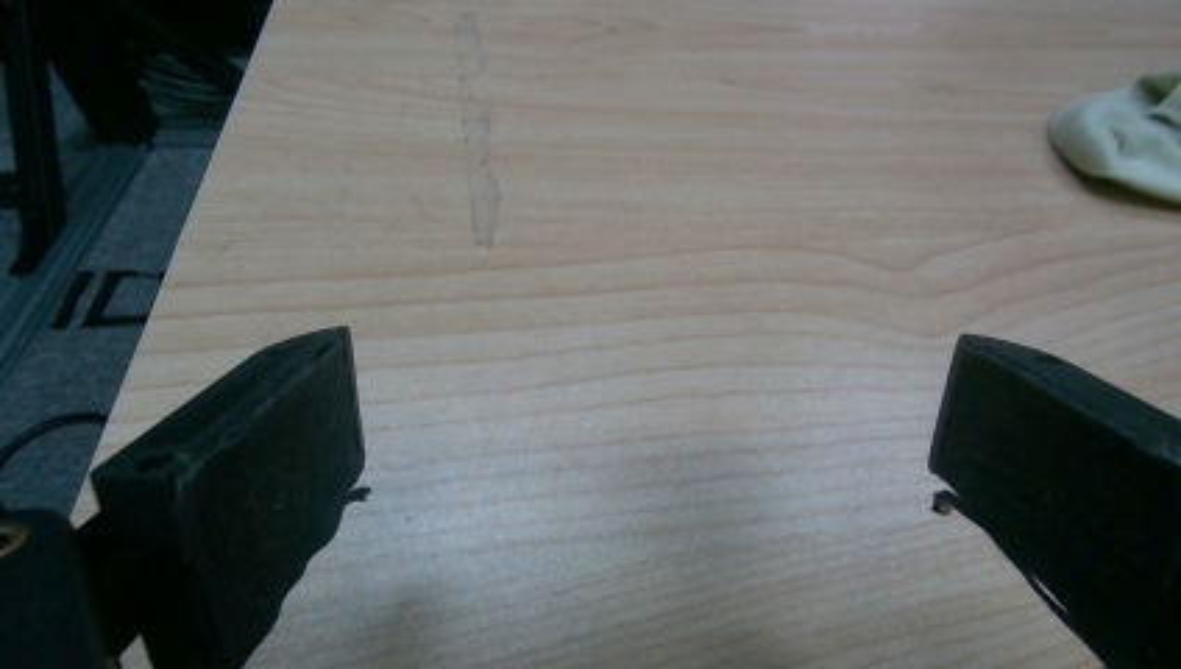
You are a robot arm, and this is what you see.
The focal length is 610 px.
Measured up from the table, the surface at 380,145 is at 0 mm.
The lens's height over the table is 117 mm.
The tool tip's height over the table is 27 mm.
